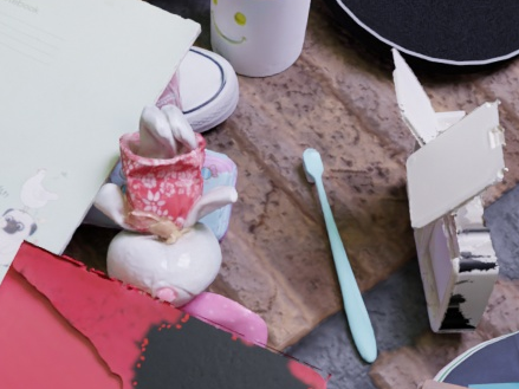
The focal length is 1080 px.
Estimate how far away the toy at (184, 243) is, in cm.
75.7
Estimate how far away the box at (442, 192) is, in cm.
74.7
